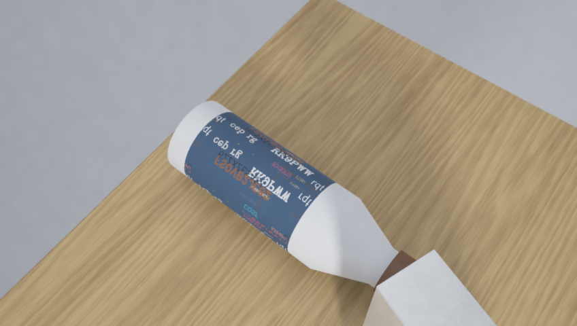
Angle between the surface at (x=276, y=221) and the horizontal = 55°
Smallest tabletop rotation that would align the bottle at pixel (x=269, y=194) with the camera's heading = 51°
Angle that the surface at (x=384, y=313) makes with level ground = 90°
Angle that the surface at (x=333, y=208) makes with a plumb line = 86°
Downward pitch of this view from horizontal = 59°
